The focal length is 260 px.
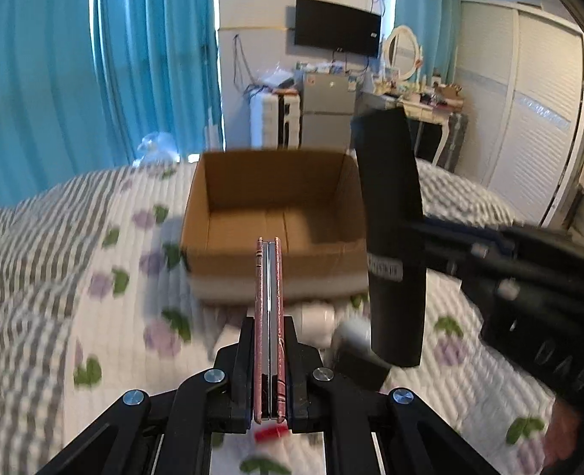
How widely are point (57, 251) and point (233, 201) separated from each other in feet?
0.965

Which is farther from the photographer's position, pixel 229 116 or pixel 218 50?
pixel 229 116

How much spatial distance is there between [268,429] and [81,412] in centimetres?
17.7

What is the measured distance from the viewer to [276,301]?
0.092 meters

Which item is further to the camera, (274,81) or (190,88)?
(190,88)

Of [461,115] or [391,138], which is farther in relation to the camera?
[461,115]

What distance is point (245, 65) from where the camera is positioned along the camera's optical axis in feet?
5.524

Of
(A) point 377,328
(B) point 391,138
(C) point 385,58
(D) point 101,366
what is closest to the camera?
(B) point 391,138

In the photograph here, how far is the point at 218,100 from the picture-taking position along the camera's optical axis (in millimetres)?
1833

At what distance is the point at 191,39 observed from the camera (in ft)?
4.859

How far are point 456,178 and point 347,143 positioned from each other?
4.983ft

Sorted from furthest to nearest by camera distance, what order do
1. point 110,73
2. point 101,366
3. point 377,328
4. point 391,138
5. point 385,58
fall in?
1. point 385,58
2. point 110,73
3. point 101,366
4. point 377,328
5. point 391,138

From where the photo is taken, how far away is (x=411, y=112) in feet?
5.692

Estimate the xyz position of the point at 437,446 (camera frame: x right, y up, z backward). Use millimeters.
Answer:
(41, -54, -45)

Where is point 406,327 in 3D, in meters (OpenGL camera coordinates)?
(0.062, -0.046, -0.125)

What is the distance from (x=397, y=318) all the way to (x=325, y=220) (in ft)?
1.008

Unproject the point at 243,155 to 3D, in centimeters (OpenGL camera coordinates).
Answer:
(-6.7, 11.8, -35.7)

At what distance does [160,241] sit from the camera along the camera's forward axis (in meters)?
0.352

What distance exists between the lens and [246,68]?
1701mm

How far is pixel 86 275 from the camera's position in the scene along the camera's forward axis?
259mm

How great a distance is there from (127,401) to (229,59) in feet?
7.065

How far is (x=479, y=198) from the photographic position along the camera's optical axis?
0.446 meters

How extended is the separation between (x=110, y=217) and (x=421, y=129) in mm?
2615
